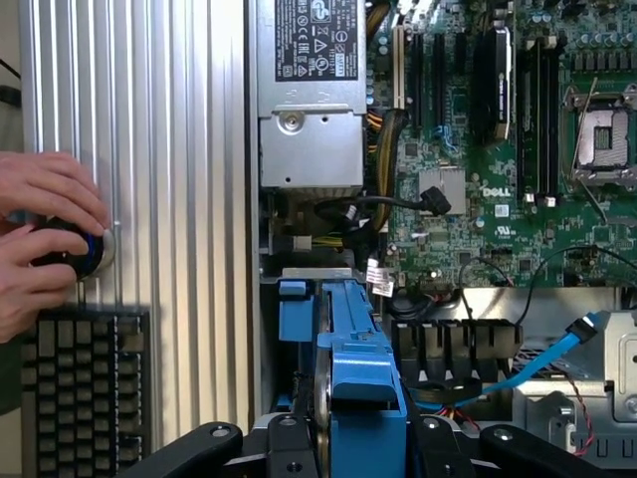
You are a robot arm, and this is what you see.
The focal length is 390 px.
(1) What's the distance between the keyboard at (84,389) and the spot at pixel (35,142)? Measure in millimetres.
Solution: 265
(2) Can you tell how far the keyboard at (84,389) is from the camera? Measure in millimetres.
Solution: 384
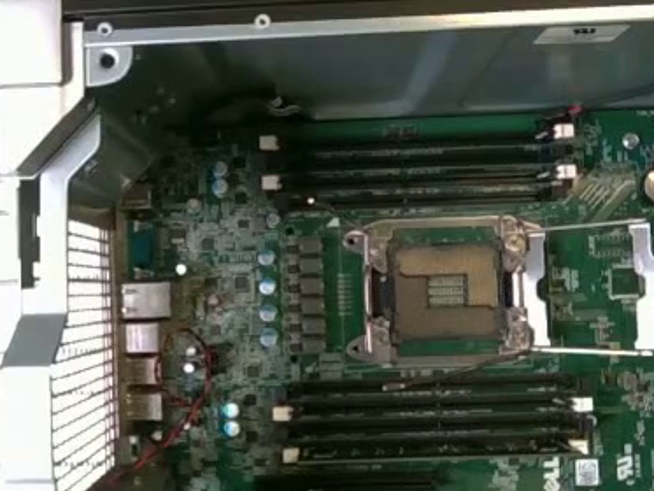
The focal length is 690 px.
(3) What's the distance between the spot at pixel (158,277) and the green motherboard at (463,355)? Measure in millimetres.
Solution: 161
(4) Can you tell how far the green motherboard at (463,355) is from the camera? Measure in millimetres.
Solution: 358
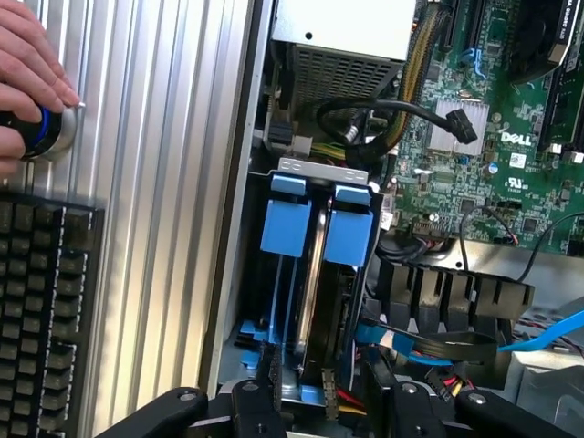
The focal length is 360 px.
(5) What's the distance between the spot at pixel (347,317) and the disk at (315,273)? Measure in millimetres.
Solution: 28
(6) Can you tell how far the spot at pixel (493,167) is from the camera? Measure in millimetres.
Solution: 303
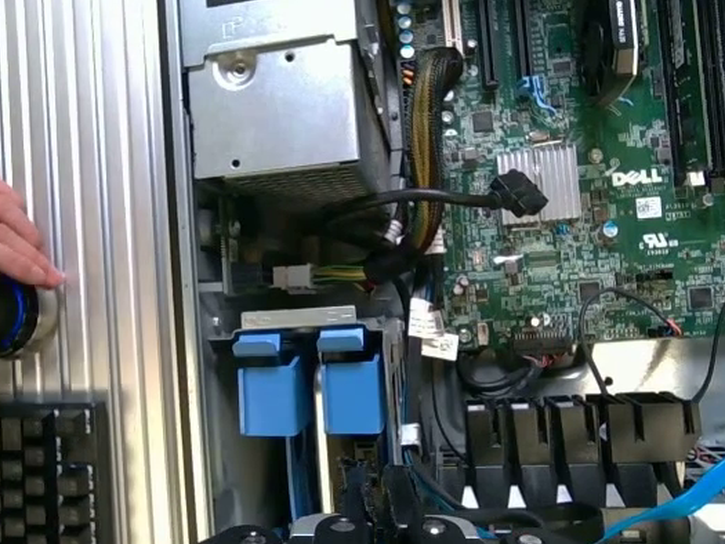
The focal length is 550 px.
(7) What's the distance between the disk at (272,401) and the spot at pixel (459,283)? Measure in millimetres.
Solution: 155
(8) Can you tell how far the keyboard at (15,500) is from the camera? Measure in millimetres.
Solution: 347
